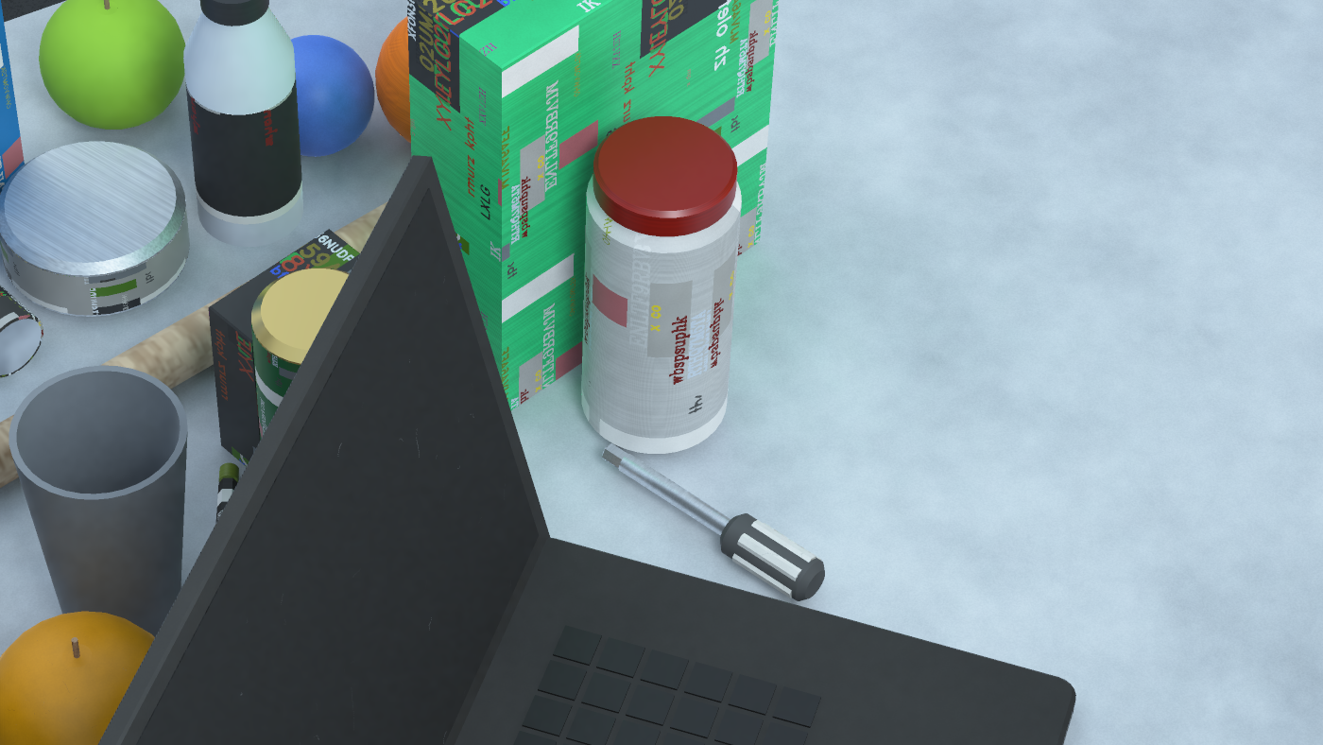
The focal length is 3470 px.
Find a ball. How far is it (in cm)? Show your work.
Position in the image: (330, 95)
Endpoints: (330, 37), (339, 150)
Size in pixels = √((339 − 330)² + (150 − 37)²) = 113 px
Actual size ≈ 5.3 cm
Distance from the camera = focal length × actual size / size in pixels = 3470 × 5.3 / 113 = 162.8 cm
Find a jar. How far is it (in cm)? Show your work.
Position in the image: (660, 284)
Endpoints: (584, 283), (734, 286)
Size in pixels = √((734 − 584)² + (286 − 283)²) = 150 px
Actual size ≈ 6.3 cm
Distance from the camera = focal length × actual size / size in pixels = 3470 × 6.3 / 150 = 145.7 cm
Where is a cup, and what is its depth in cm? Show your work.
Position in the image: (102, 454)
Endpoints: (90, 611), (101, 366)
Size in pixels = √((101 − 90)² + (611 − 366)²) = 245 px
Actual size ≈ 10.1 cm
Distance from the camera = focal length × actual size / size in pixels = 3470 × 10.1 / 245 = 143.0 cm
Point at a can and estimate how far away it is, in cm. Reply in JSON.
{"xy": [94, 229], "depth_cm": 155.7}
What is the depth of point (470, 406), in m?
1.387
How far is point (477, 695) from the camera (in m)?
1.421
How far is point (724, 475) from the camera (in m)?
1.519
